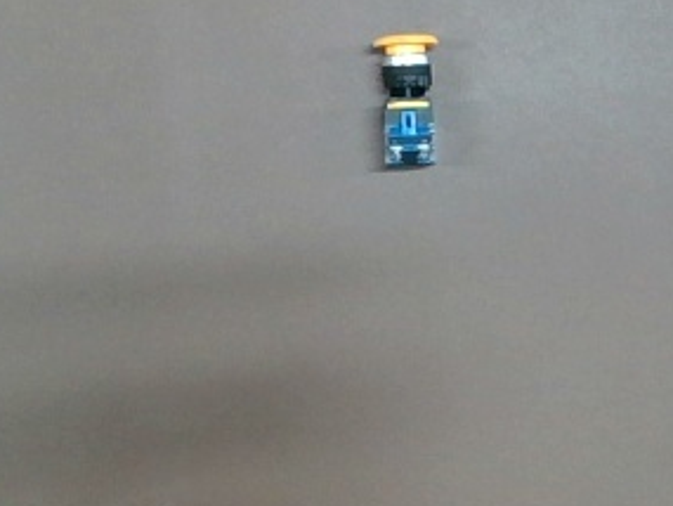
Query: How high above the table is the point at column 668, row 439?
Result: 0 millimetres
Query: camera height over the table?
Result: 573 millimetres
